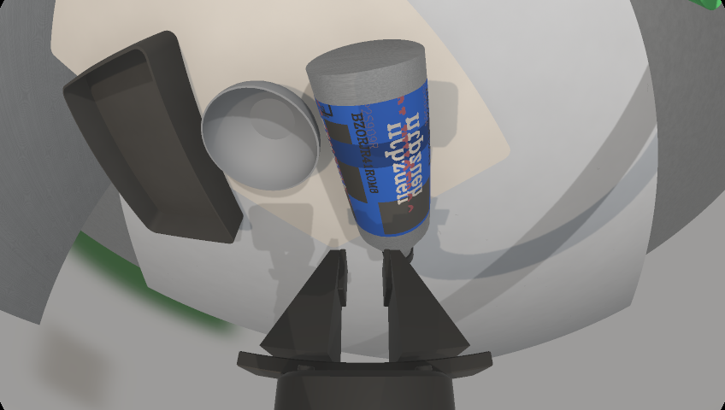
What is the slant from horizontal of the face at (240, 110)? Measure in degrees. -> 34
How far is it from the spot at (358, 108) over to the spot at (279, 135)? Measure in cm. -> 10
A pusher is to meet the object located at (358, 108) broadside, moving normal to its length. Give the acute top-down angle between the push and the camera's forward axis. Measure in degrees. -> 79
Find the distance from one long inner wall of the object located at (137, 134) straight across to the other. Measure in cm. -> 14
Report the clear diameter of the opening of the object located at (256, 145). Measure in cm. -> 8
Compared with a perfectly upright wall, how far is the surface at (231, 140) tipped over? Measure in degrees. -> 41
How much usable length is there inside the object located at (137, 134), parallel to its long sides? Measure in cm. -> 21
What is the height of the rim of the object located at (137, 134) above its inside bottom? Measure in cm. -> 3
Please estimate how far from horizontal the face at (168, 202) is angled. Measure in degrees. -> 0
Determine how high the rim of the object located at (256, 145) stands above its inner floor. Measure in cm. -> 3
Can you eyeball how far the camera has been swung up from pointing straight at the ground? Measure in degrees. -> 49
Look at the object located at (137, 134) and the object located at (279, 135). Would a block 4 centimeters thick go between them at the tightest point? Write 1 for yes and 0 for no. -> 0
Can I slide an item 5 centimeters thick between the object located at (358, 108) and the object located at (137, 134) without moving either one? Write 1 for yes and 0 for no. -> 1
